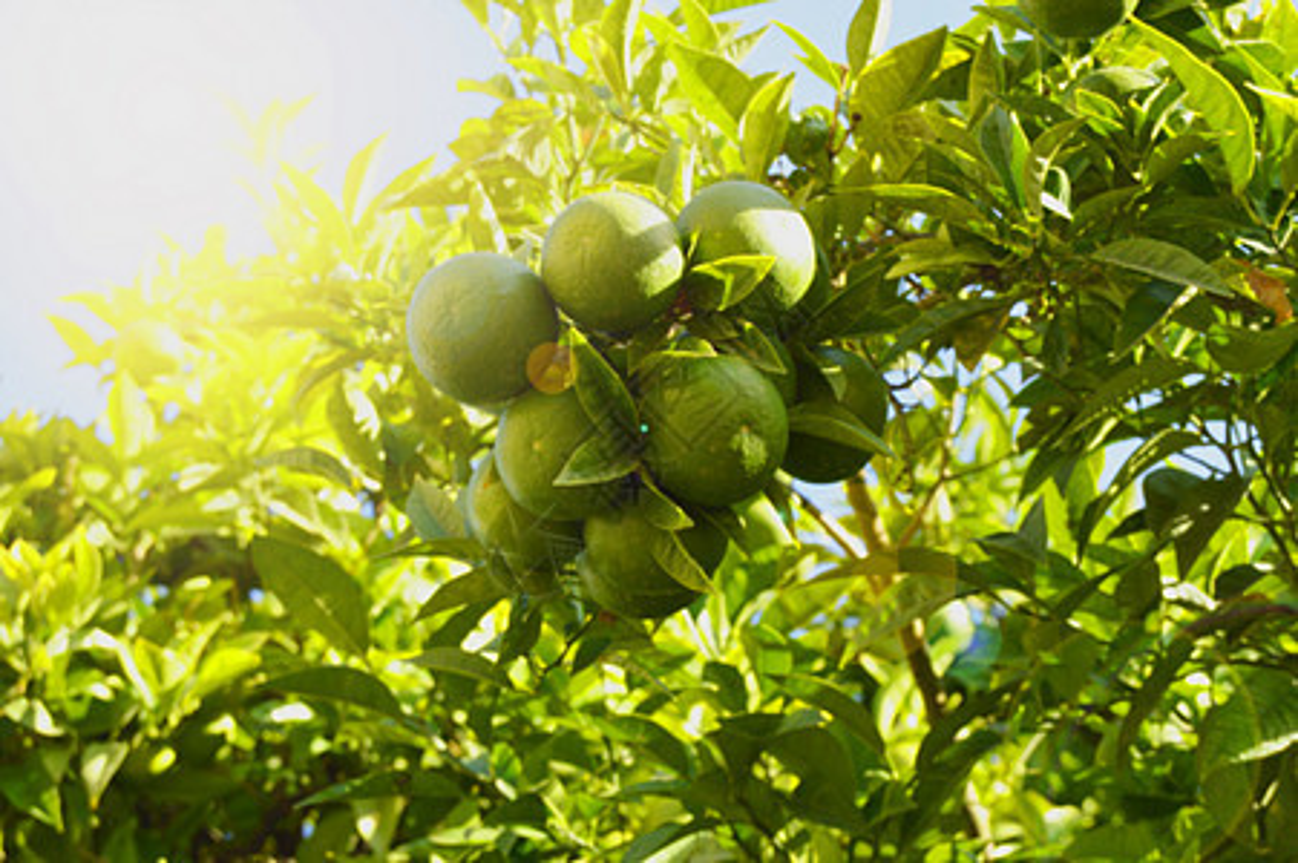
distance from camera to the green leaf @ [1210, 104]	80.0 cm
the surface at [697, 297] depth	76.5 cm
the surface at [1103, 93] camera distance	86.6 cm
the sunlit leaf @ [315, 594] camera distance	100.5 cm
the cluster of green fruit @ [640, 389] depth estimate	75.1 cm
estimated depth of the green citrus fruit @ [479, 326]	74.6 cm
